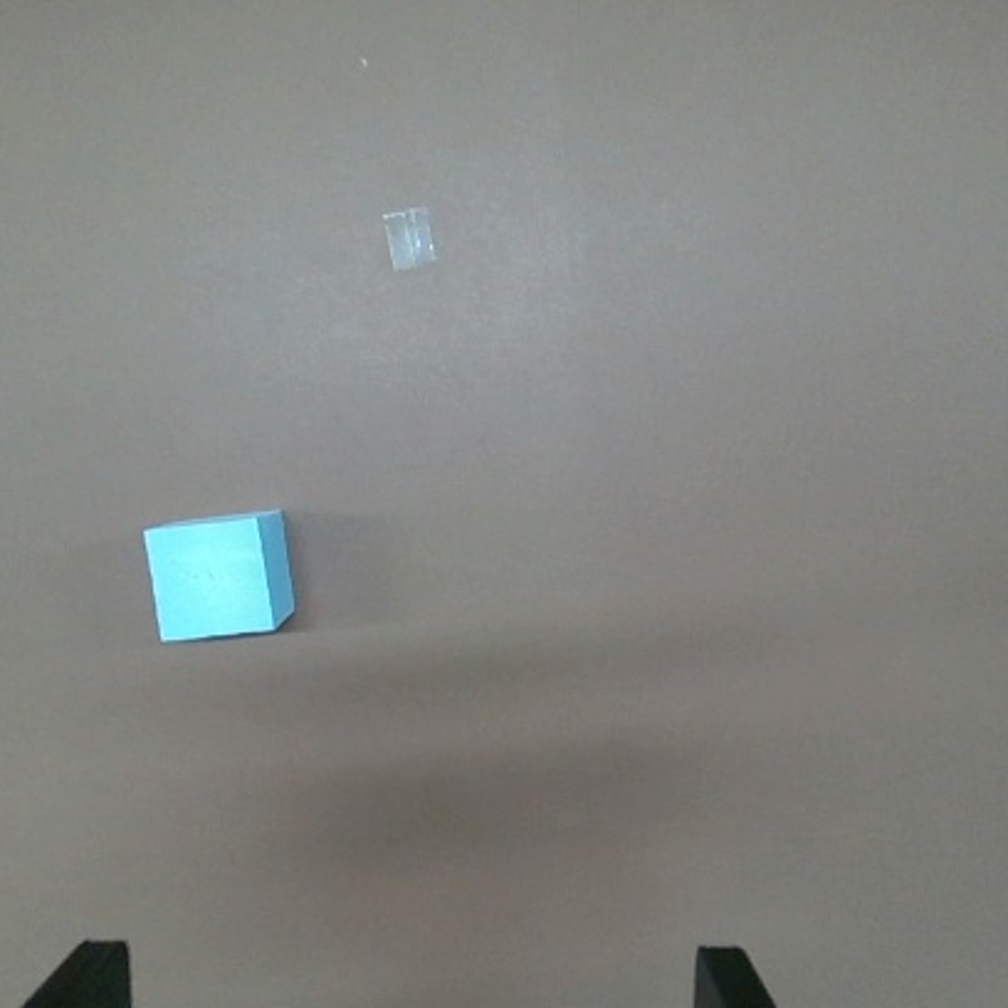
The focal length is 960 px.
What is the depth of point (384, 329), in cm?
52.5
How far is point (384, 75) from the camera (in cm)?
49.9
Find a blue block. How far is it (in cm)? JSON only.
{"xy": [218, 569], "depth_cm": 50.1}
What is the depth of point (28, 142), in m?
0.505
